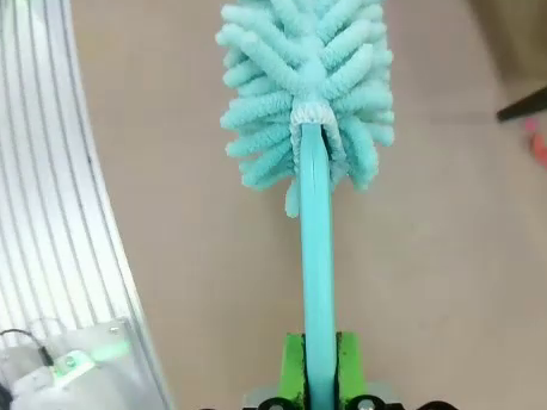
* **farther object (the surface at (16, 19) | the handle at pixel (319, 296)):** surface at (16, 19)
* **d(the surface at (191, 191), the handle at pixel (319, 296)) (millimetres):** 299
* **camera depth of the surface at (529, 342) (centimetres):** 38.2
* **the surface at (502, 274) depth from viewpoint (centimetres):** 38.6
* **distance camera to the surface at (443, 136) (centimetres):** 39.1
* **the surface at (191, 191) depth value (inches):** 15.9
